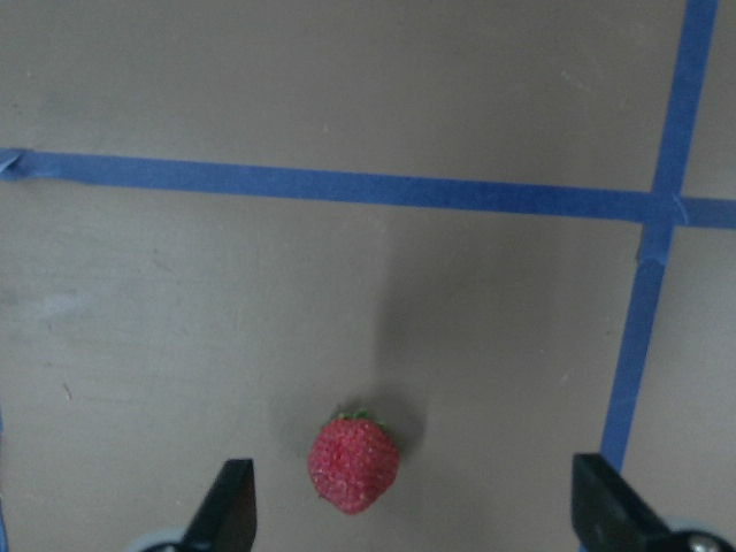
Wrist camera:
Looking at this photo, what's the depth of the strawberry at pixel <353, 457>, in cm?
About 17.6 centimeters.
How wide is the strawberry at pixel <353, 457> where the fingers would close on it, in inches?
Roughly 1.2 inches.
